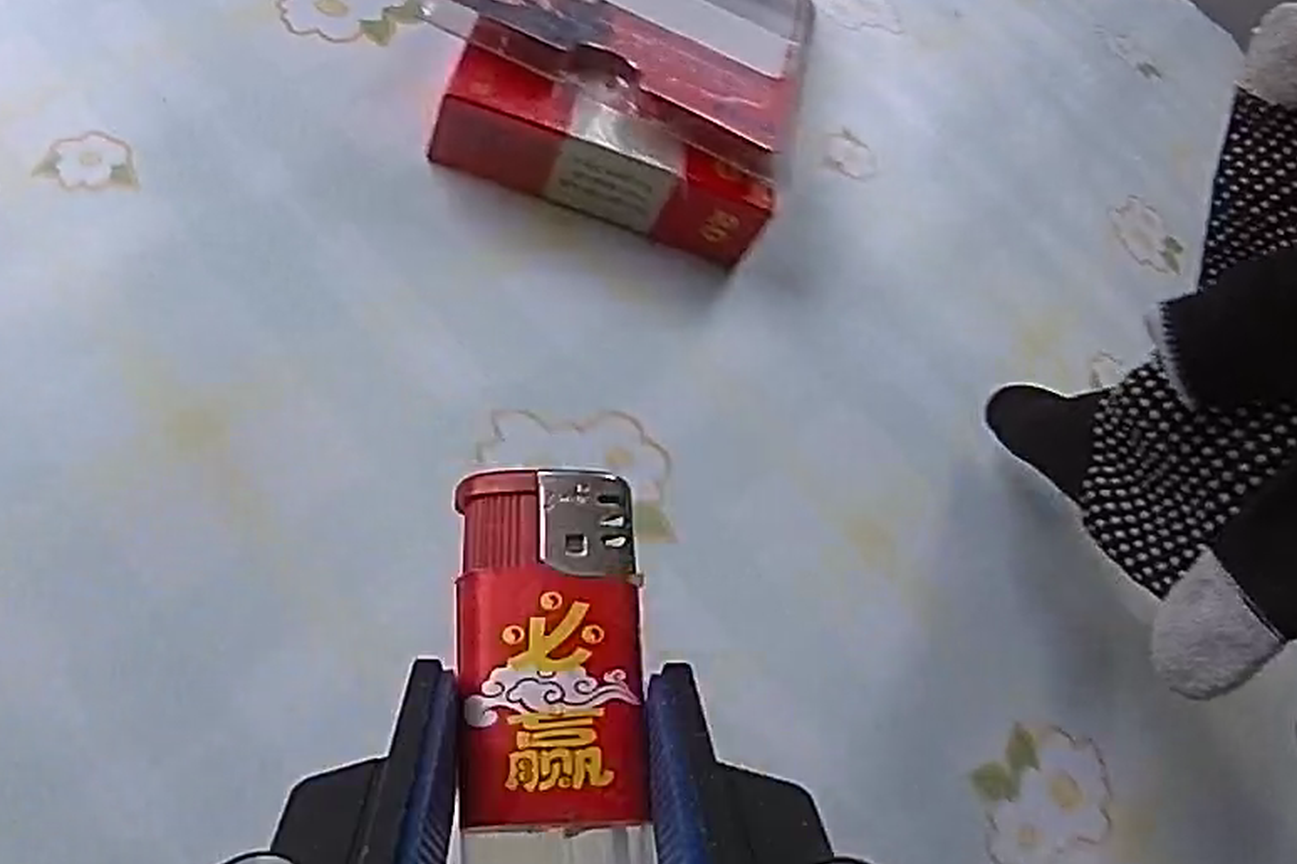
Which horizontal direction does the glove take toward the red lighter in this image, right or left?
left
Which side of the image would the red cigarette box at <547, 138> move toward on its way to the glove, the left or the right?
right
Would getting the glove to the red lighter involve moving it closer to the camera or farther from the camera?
closer
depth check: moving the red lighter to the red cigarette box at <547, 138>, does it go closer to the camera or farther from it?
farther
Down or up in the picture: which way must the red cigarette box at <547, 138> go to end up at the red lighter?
down
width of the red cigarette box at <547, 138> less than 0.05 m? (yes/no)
yes
